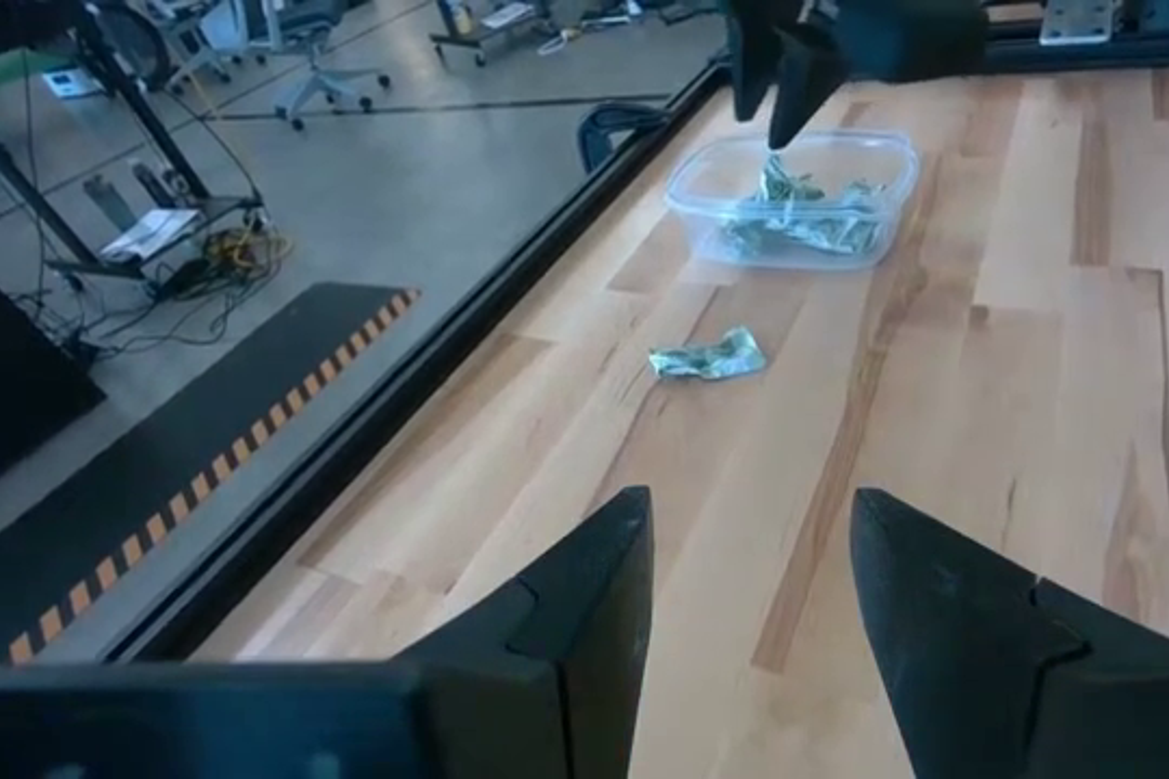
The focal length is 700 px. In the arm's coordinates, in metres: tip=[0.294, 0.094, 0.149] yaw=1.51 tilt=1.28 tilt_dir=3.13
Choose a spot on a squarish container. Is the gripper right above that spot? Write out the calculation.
Squarish container: at (845, 154)
Going straight down, the gripper lands: below the image
Offset right in the image ≈ 0.080 m
Offset up in the image ≈ 0.387 m
Image right, in the arm's axes = (cos(yaw), sin(yaw)) = (cos(1.51), sin(1.51)) = (0.061, 0.998)
Image up, in the arm's axes = (-sin(yaw), cos(yaw)) = (-0.998, 0.061)
Move = offset right × image right + offset up × image up = 0.080 × (0.061, 0.998) + 0.387 × (-0.998, 0.061) = (-0.381, 0.103) m
Goal = tip + move = (0.294, 0.094) + (-0.381, 0.103) = (-0.087, 0.197) m
Length of the move = √((-0.381)² + 0.103²) = 0.395 m
Lined up (within 0.02 m)? 0.395 ≥ 0.02, so no
